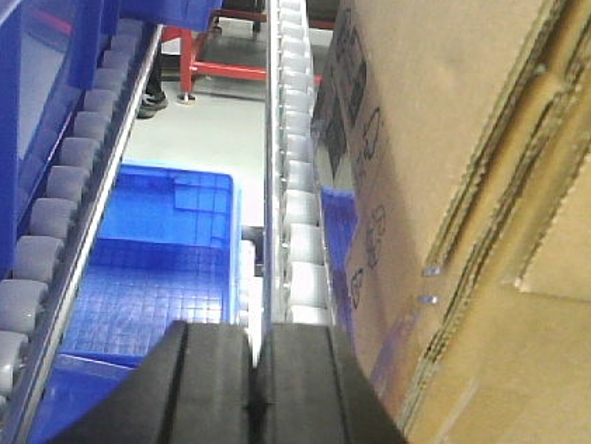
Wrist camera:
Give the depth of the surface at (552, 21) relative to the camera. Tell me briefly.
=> 7.2 inches.
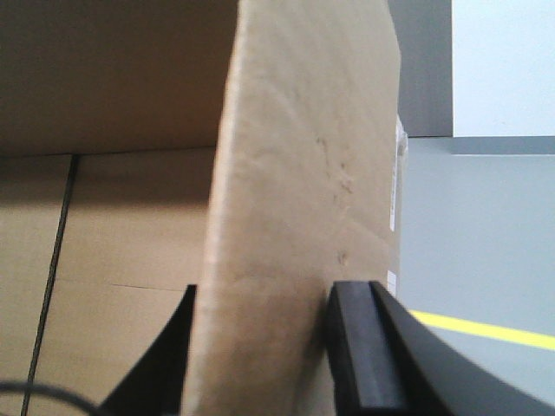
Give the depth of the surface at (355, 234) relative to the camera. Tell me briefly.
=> 6.0 inches.
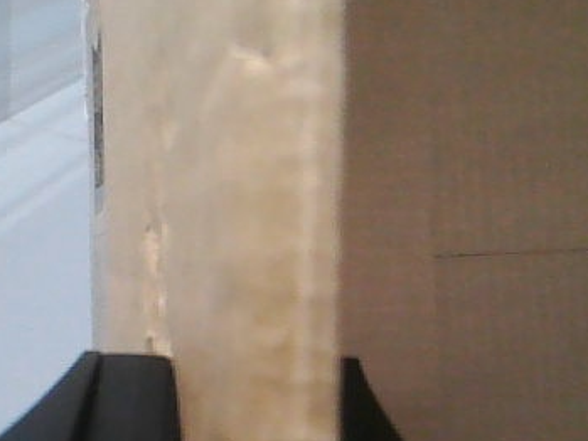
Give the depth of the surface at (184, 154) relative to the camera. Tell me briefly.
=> 4.2 inches.
